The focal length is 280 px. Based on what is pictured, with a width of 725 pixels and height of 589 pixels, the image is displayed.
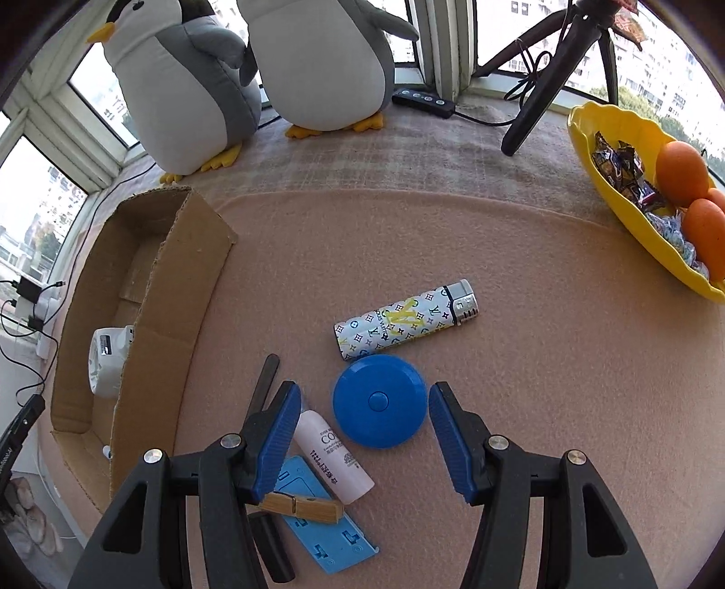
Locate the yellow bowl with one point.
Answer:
(603, 181)

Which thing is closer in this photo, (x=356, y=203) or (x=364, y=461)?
(x=364, y=461)

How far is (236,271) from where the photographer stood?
19.9cm

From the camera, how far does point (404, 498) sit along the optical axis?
128 mm

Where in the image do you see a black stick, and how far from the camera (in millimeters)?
[272, 544], 119 millimeters

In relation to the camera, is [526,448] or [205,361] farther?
[205,361]

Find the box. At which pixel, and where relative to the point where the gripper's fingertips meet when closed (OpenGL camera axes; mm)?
[150,290], offset (-130, 51, -3)

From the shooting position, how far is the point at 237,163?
256 mm

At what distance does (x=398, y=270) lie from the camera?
0.565ft

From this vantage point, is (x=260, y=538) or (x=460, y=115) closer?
(x=260, y=538)

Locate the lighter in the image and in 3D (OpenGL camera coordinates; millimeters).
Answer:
(406, 320), at (23, -3, -150)

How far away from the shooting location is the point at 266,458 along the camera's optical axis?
7.3 centimetres

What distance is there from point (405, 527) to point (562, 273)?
182mm

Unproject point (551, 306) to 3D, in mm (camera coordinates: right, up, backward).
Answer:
(115, 5, -144)

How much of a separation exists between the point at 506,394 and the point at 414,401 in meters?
0.054

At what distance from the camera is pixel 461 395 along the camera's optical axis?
0.141 m

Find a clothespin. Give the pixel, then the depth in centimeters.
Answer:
[304, 506], 12.1 centimeters

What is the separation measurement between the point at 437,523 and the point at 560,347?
0.405ft

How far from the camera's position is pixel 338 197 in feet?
0.660

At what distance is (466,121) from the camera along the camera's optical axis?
21.1 centimetres

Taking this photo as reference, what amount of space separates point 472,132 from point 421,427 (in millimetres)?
247

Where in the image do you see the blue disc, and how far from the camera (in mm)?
[379,401], 135 mm

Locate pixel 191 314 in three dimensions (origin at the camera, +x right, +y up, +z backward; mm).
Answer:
(-124, 1, -174)
